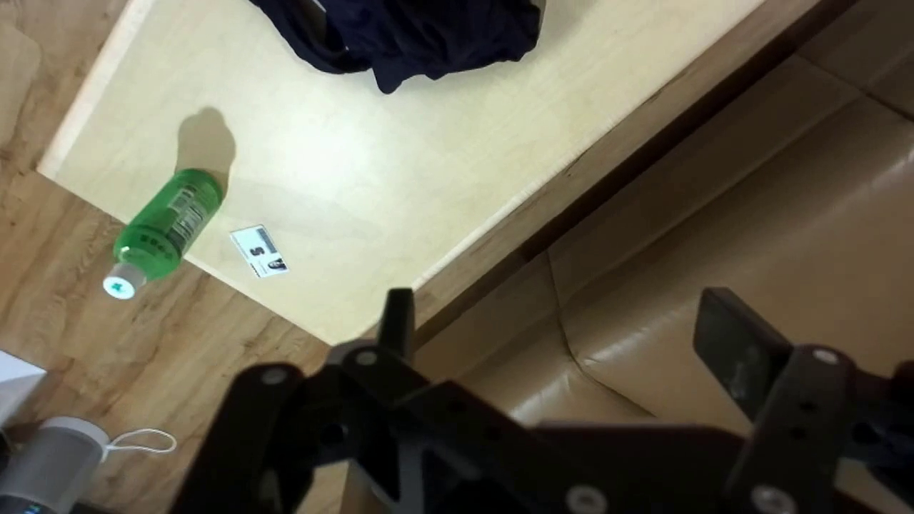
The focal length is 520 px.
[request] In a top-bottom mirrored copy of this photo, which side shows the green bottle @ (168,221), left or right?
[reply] Left
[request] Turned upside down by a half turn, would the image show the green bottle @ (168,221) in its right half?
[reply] Yes
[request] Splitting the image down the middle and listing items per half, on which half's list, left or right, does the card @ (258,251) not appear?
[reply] Right
